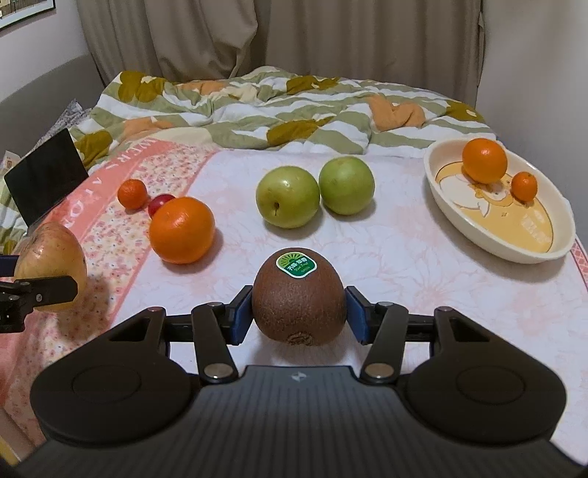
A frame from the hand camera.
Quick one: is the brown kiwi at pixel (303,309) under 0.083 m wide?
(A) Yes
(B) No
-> A
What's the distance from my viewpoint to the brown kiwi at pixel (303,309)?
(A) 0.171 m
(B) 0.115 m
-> B
